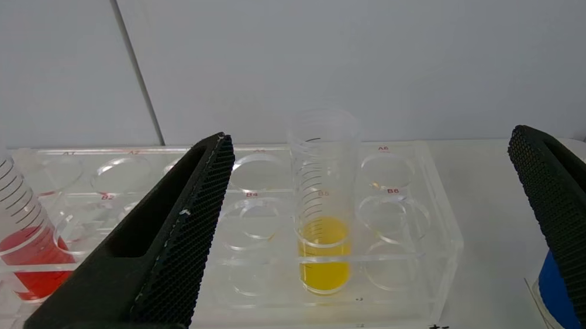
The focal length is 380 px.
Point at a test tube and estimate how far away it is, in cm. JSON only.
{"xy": [330, 224], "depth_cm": 19.3}
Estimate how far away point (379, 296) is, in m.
0.22
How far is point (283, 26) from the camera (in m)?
0.28
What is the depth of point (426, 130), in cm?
35.0
